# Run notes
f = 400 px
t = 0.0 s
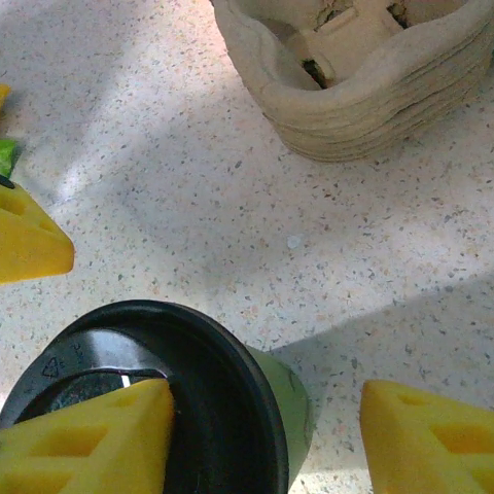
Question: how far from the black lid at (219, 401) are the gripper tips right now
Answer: About 1.3 centimeters

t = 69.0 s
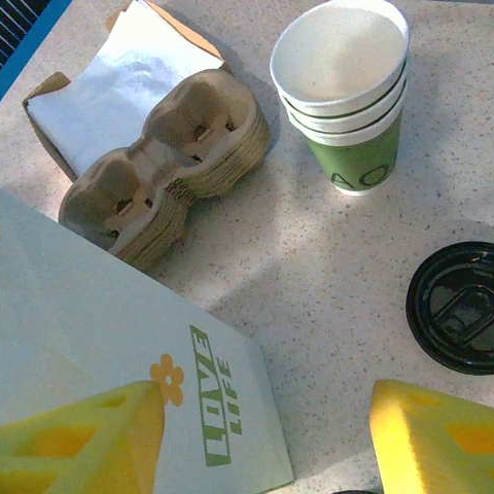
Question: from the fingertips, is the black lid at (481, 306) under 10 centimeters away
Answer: No

